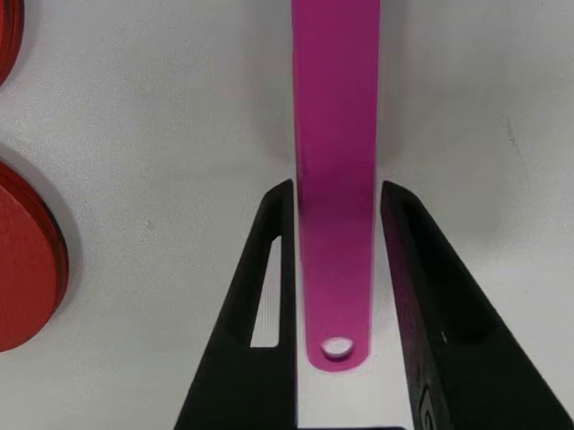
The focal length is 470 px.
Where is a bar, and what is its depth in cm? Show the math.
Position in the image: (335, 104)
Edge pixels: (296, 165), (375, 165)
Span in the image = 375 - 296 = 79 px
Physical span ≈ 1.9 cm
Distance from the camera = focal length * physical span / span in the image = 470 * 1.9 / 79 = 11.3 cm
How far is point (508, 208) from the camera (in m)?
0.135
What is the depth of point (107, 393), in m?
0.169
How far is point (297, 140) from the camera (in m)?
0.109
